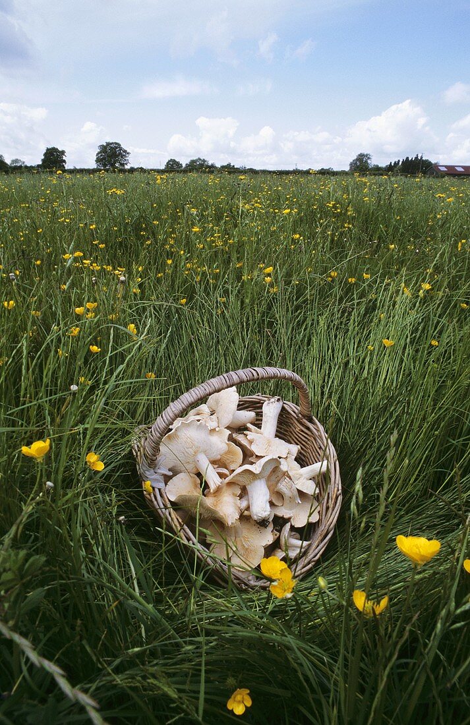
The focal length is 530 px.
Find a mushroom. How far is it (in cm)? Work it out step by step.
Pixel: (207, 502)
Edge pixels: (167, 485), (239, 511)
Size in pixels = √((239 - 167)² + (511 - 485)²) = 77 px
Real size ≈ 11.4 cm
Distance from the camera = focal length × real size / size in pixels = 530 × 11.4 / 77 = 78.5 cm
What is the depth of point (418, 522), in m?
0.801
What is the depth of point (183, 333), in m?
1.156
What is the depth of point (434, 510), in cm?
82.1
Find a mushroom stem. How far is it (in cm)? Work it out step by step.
Pixel: (259, 501)
Edge pixels: (256, 478), (262, 526)
Size in pixels = √((262 - 256)² + (526 - 478)²) = 48 px
Real size ≈ 7.2 cm
Distance from the camera = focal length × real size / size in pixels = 530 × 7.2 / 48 = 79.5 cm
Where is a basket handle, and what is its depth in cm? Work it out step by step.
Pixel: (217, 388)
Edge pixels: (149, 432), (295, 374)
Size in pixels = √((295 - 149)² + (432 - 374)²) = 157 px
Real size ≈ 23.8 cm
Distance from the camera = focal length × real size / size in pixels = 530 × 23.8 / 157 = 80.3 cm
